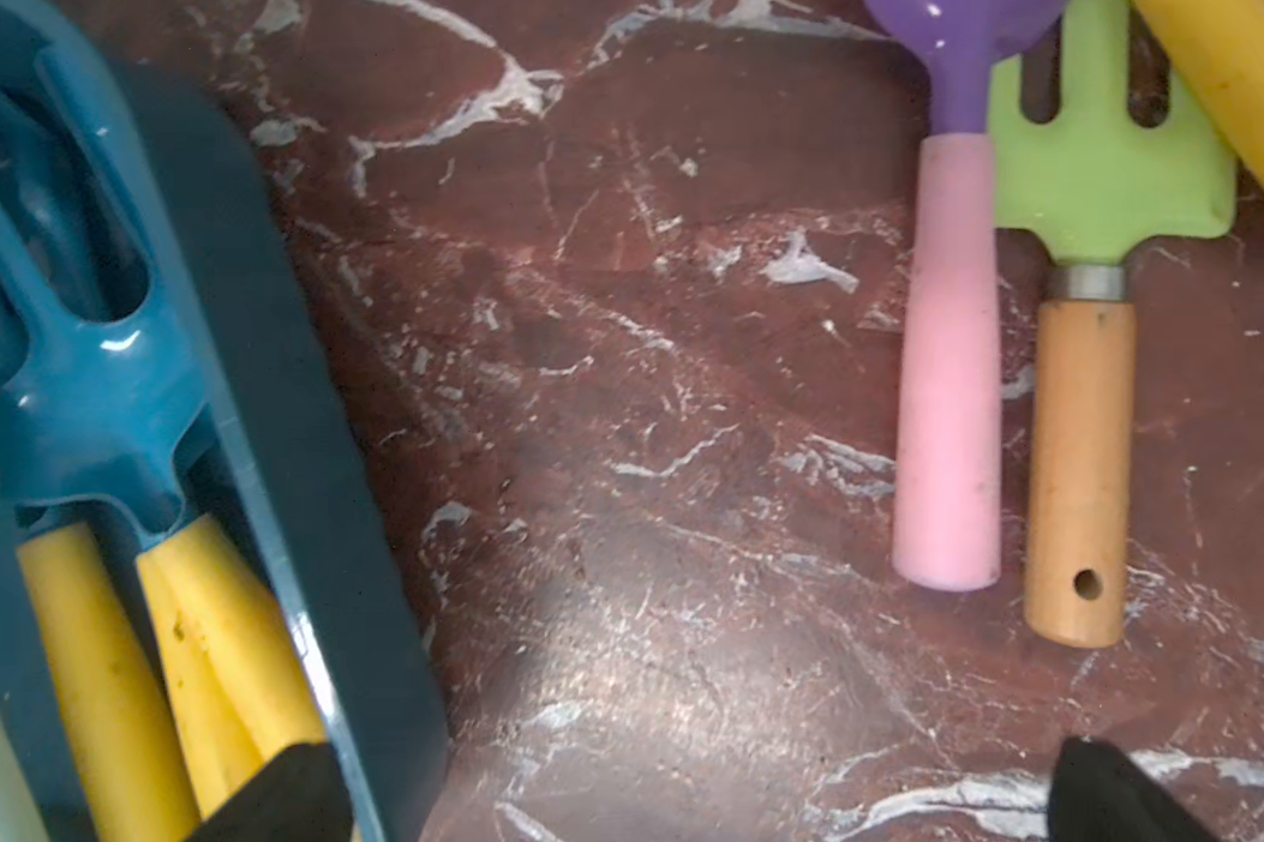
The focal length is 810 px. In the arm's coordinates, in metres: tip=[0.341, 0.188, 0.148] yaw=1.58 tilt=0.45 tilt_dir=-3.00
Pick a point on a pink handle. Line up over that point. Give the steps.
Pink handle: at (948, 390)
Where the gripper would land: (726, 504)
Gap right in the image ≈ 0.054 m
Gap up in the image ≈ 0.035 m
Image right, in the arm's axes = (cos(yaw), sin(yaw)) = (cos(1.58), sin(1.58)) = (-0.009, 1.000)
Image up, in the arm's axes = (-sin(yaw), cos(yaw)) = (-1.000, -0.009)
Move = gap right × image right + gap up × image up = 0.054 × (-0.009, 1.000) + 0.035 × (-1.000, -0.009) = (-0.035, 0.054) m
New position = tip + move = (0.341, 0.188) + (-0.035, 0.054) = (0.306, 0.242) m
Distance to move = √((-0.035)² + 0.054²) = 0.064 m
Lined up before moving (within 0.02 m)? 0.064 ≥ 0.02, so no
